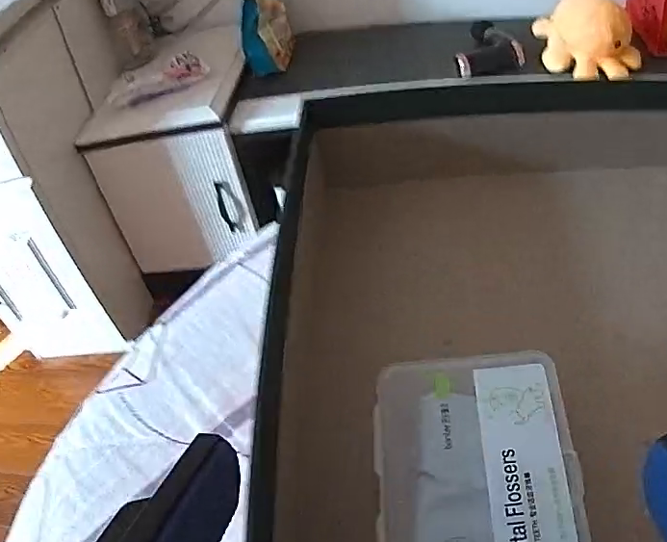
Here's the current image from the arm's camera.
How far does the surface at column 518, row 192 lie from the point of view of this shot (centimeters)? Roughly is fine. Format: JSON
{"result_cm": 29}
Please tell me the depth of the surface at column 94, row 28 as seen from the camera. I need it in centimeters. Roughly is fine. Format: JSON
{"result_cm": 105}
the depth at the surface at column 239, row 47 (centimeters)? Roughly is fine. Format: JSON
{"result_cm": 112}
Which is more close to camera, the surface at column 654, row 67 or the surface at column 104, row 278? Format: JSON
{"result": "surface at column 654, row 67"}
